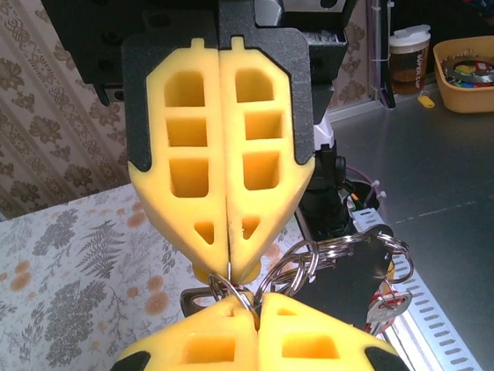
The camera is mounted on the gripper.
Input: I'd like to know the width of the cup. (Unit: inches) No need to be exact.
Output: approximately 3 in
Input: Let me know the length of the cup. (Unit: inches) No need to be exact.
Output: approximately 6 in
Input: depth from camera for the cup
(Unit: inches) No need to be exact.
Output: approximately 29 in
